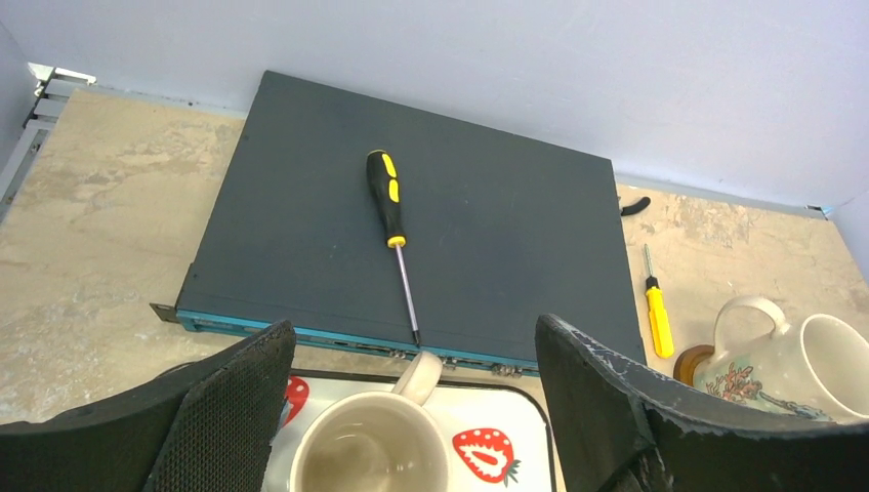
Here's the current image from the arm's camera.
Q1. Do you know how far the fingertips are from the cream mug near (794,373)? Tell me briefly.
A1. Around 403 mm, I'd say.

Q2. How distant is the black-handled screwdriver near (381,171) from the gripper fingertips? Answer in a sentence.
A2. I'd put it at 308 mm.

